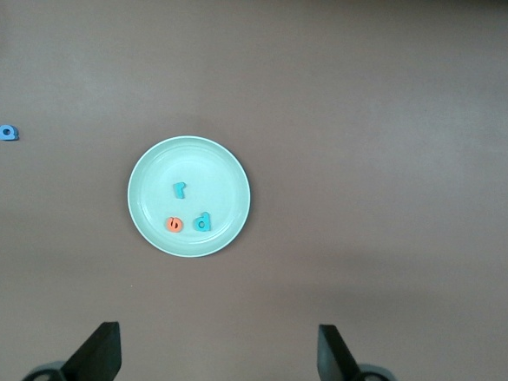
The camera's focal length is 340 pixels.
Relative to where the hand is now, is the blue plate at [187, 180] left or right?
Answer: Confirmed: left.
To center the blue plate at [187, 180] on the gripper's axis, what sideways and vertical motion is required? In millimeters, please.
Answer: You'd move 81 millimeters left and 62 millimeters up.
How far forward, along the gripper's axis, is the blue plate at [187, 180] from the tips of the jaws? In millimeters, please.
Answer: Close to 408 millimeters.
